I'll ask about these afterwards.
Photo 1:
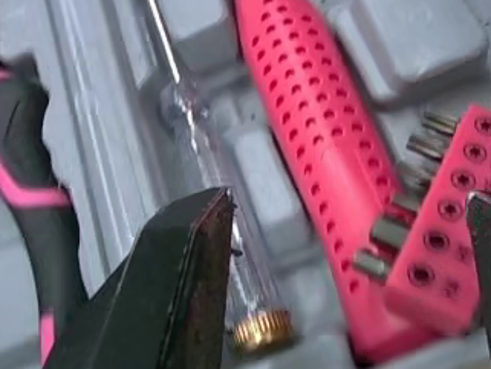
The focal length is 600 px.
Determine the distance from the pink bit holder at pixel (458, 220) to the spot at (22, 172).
4.0 inches
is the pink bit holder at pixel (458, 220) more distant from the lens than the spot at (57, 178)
No
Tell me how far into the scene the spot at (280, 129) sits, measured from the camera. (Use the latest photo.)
5.3 inches
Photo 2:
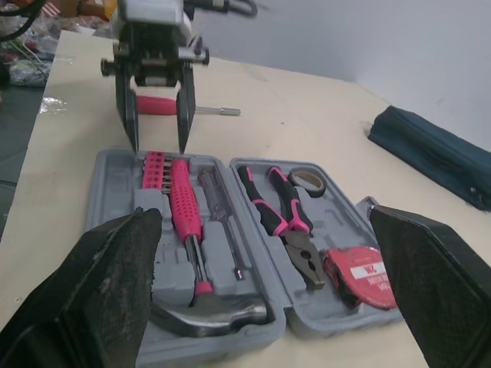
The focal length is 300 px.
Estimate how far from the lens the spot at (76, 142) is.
12.6 inches
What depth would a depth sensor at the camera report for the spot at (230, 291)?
8.1 inches
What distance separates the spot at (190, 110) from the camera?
10.3 inches
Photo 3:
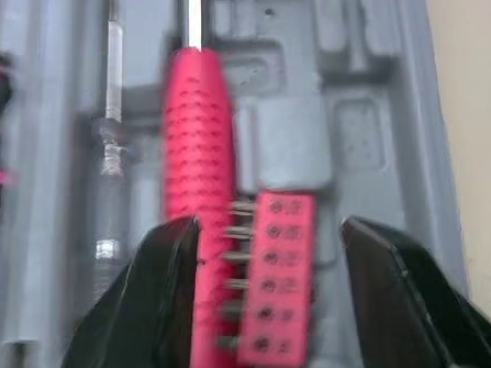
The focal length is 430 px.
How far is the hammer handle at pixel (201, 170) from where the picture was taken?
5.0 inches
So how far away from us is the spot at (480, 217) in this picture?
5.2 inches
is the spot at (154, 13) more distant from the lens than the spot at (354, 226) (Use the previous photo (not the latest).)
No
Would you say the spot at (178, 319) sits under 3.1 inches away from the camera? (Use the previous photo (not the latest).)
No
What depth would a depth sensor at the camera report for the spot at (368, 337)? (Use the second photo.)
8.8 inches
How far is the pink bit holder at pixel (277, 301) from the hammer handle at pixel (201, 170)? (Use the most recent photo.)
1.7 inches
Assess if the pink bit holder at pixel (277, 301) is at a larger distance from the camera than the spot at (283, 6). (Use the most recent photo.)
No
